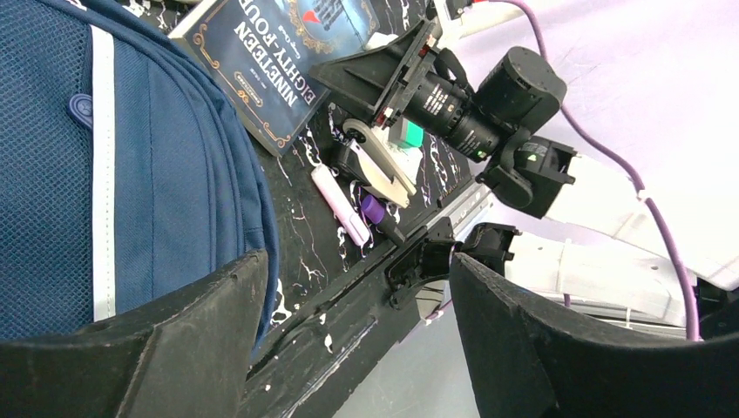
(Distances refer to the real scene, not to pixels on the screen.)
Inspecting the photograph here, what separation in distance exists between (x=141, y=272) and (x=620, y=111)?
0.706 m

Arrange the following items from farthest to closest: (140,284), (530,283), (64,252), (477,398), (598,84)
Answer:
(598,84) > (530,283) > (140,284) > (64,252) > (477,398)

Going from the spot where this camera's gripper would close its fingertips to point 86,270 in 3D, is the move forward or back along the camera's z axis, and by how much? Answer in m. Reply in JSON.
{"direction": "forward", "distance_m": 0.036}

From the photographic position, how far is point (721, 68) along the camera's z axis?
0.518 meters

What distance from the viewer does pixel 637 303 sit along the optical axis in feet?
1.356

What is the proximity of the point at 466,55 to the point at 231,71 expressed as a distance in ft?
1.701

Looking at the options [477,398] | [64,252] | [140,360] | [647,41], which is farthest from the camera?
[647,41]

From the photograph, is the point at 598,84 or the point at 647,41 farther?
the point at 598,84

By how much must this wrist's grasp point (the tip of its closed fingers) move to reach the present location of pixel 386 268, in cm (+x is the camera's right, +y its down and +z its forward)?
(3.7, 6.3, 39.4)

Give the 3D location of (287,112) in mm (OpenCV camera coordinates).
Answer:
(-81, -107, 405)

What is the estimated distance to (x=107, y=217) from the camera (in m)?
0.189

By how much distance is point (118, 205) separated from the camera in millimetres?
192

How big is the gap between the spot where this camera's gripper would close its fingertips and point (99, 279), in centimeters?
13.6

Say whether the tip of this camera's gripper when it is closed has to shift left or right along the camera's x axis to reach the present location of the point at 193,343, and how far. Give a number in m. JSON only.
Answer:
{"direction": "left", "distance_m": 0.036}

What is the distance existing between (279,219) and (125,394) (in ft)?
1.139

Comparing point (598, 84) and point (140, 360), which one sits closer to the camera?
point (140, 360)

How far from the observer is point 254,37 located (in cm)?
35.4

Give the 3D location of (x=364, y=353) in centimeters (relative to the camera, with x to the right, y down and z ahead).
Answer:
(0.3, 18.8, 50.1)

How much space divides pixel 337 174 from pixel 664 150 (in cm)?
53.1

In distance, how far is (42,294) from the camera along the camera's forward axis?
17.2cm

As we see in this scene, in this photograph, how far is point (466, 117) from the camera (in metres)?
0.381

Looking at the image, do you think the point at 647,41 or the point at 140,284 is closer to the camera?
the point at 140,284

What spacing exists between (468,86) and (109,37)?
1.016 feet

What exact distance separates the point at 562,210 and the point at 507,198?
5.8 cm

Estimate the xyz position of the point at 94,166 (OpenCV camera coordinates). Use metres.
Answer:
(-0.133, -0.023, 0.184)

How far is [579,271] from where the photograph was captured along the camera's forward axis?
444 millimetres

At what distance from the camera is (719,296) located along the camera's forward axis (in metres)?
0.361
